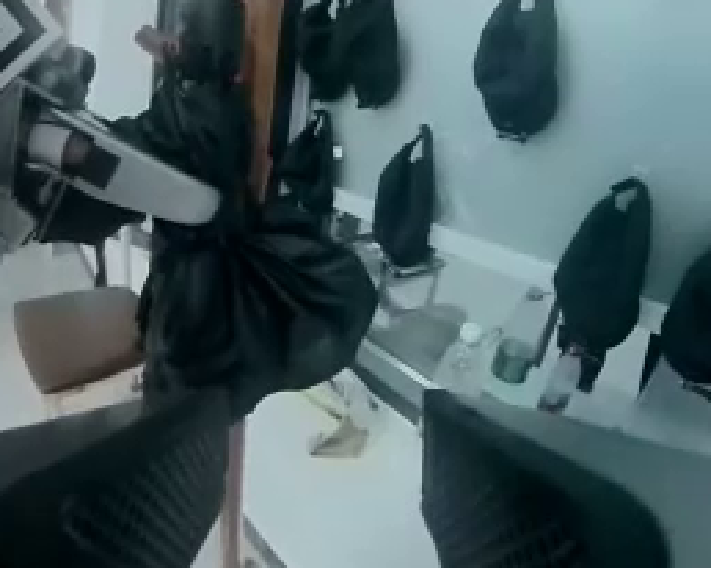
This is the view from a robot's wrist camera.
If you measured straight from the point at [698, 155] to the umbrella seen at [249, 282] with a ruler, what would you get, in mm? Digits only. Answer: 632
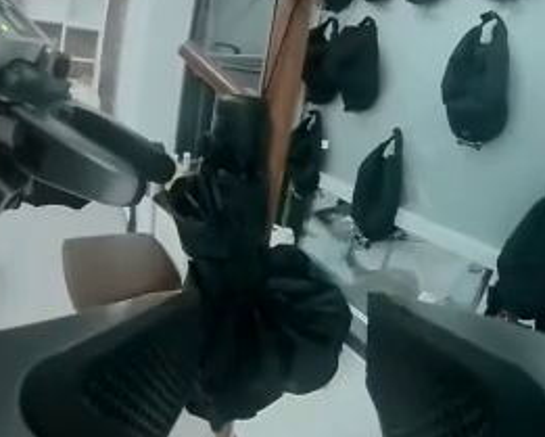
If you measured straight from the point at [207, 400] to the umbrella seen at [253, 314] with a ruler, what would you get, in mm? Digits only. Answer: 78
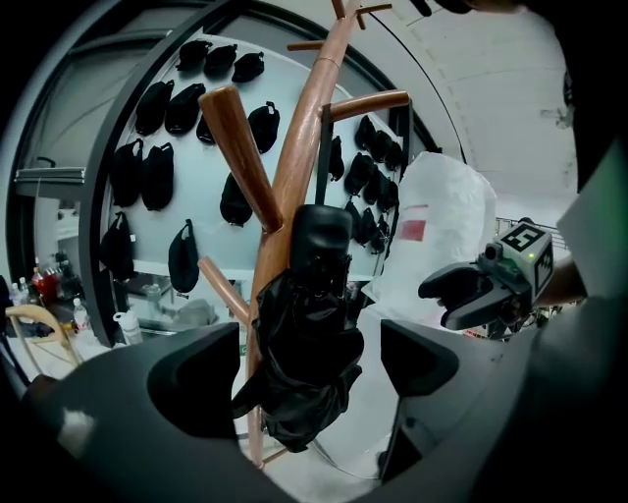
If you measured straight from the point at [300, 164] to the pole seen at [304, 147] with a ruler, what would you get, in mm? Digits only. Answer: 16
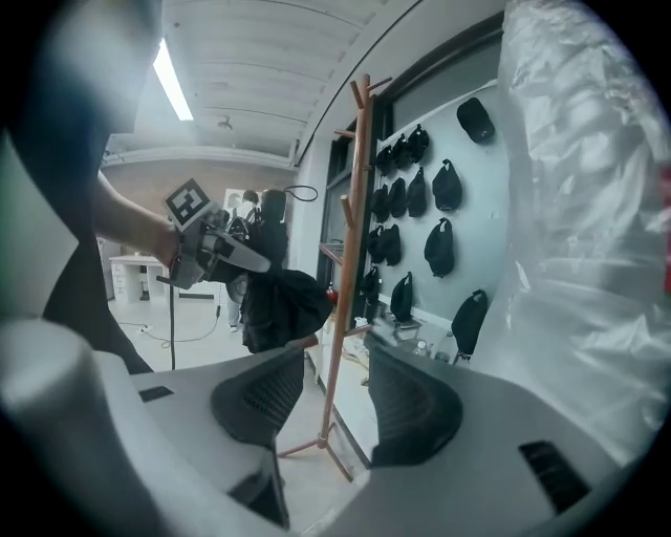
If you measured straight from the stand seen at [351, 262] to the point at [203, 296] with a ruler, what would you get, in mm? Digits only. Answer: 3168
